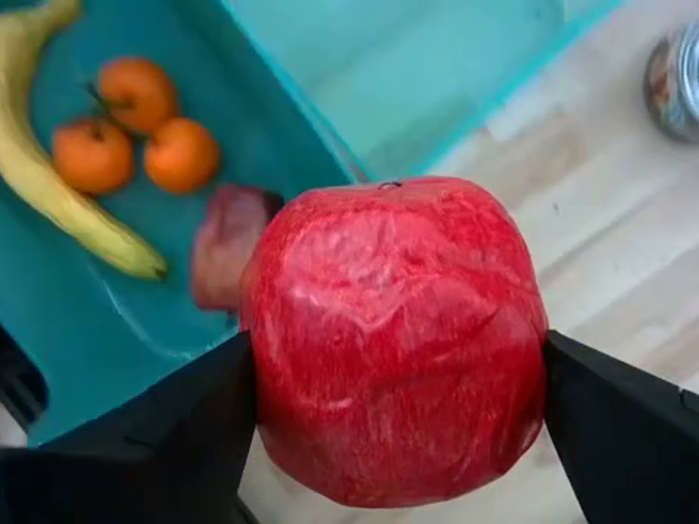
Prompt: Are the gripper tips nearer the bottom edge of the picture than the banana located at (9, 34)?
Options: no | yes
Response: yes

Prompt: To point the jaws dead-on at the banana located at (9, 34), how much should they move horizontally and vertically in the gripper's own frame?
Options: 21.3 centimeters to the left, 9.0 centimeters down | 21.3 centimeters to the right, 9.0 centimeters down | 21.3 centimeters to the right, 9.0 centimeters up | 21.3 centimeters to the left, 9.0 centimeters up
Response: 21.3 centimeters to the left, 9.0 centimeters up

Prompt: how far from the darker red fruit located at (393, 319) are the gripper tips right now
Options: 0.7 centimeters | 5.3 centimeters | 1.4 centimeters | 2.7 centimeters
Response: 2.7 centimeters

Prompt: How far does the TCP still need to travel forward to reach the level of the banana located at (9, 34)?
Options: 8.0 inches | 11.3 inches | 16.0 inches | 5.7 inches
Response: 8.0 inches

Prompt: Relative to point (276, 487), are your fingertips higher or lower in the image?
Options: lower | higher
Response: higher

